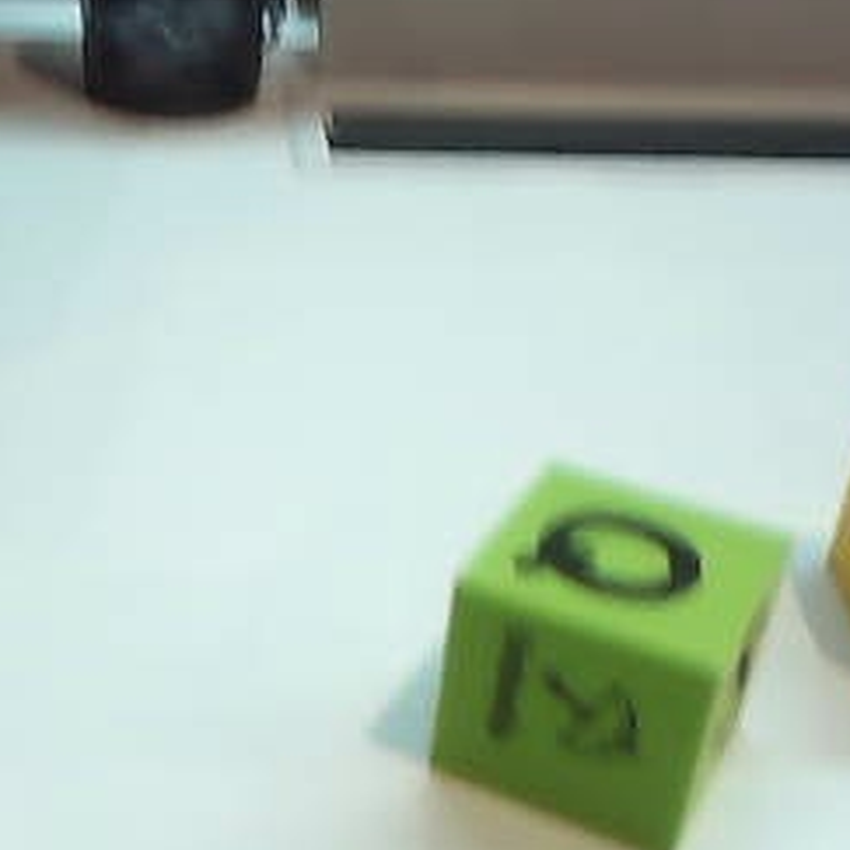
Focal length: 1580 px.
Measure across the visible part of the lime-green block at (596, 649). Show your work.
True size ≈ 6.8 cm
Endpoints: (544, 809), (650, 490)
Size in the image = sqrt((650 - 544)^2 + (809 - 490)^2) = 336 px
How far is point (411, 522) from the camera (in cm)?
40.3
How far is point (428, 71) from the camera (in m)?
0.685
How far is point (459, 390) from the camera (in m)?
0.462
